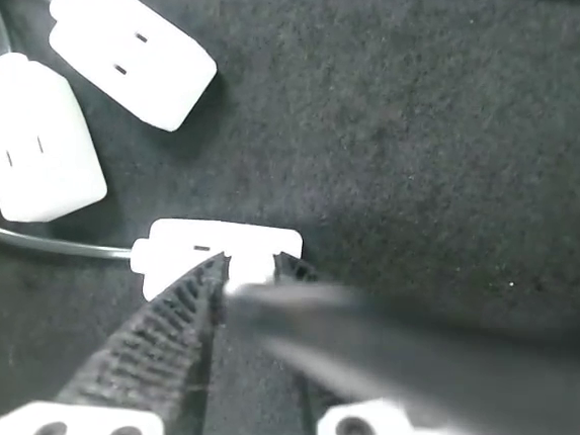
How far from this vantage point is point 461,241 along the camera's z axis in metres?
0.154

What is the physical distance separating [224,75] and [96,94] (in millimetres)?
47

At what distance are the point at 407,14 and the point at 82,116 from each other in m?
0.116

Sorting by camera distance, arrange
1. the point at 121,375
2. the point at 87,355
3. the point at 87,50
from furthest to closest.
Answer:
the point at 87,355
the point at 87,50
the point at 121,375

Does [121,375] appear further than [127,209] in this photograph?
No

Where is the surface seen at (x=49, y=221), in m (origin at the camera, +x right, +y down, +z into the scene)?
(-0.089, 0.001, 0.169)

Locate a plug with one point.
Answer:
(250,278)

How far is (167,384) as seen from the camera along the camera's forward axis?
0.085m

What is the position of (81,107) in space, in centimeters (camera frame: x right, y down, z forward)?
(-7.6, -4.0, 16.5)

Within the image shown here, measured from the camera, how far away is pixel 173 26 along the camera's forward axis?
149mm

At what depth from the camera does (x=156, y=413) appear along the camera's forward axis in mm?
78

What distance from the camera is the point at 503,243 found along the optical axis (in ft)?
0.500

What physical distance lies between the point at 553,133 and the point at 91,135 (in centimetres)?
15.7

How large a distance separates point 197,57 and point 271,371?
110mm

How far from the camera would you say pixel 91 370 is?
0.086 metres

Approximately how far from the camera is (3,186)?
149 mm

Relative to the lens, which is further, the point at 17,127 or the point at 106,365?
the point at 17,127

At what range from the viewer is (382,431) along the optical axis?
75 mm
